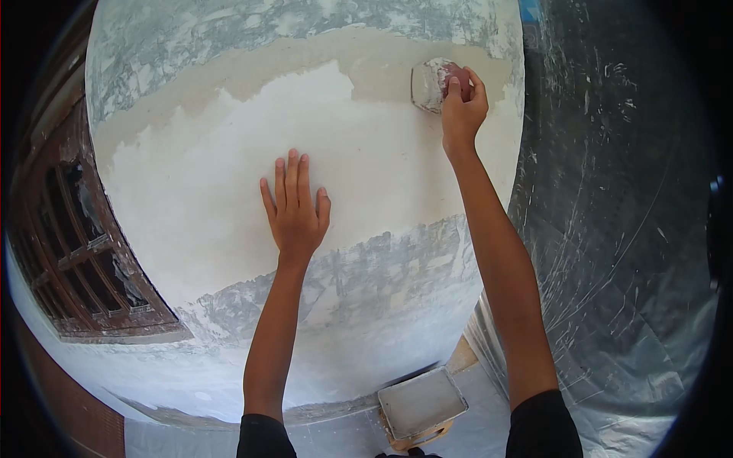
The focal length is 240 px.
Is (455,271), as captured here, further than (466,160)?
Yes

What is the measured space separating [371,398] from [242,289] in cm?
106.8

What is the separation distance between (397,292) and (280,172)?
0.405 m

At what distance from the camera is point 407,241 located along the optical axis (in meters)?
0.497

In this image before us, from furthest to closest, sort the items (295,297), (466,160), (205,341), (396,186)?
(205,341)
(396,186)
(295,297)
(466,160)

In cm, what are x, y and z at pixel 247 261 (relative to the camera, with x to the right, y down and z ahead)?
(-21.8, 4.9, 39.2)

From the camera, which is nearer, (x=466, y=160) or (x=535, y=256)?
(x=466, y=160)

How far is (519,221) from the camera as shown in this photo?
0.633 m

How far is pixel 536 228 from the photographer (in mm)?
578

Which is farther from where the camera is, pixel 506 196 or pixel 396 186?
pixel 506 196

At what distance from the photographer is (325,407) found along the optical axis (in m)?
0.983

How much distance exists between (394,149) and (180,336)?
27.92 inches

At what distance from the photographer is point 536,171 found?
491 mm

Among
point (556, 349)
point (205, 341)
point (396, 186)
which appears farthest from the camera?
point (556, 349)

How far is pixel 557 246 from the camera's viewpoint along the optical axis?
507mm

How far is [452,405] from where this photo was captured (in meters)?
0.834

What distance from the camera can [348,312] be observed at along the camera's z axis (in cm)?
56.2

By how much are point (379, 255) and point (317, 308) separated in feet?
0.628

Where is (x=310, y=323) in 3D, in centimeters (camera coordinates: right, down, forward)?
(-13.8, 22.2, 54.4)

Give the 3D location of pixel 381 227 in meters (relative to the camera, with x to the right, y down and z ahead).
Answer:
(0.030, -0.014, 0.457)

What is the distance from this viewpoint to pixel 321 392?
81.9 cm

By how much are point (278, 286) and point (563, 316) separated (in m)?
0.817

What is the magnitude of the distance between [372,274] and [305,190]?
0.838ft
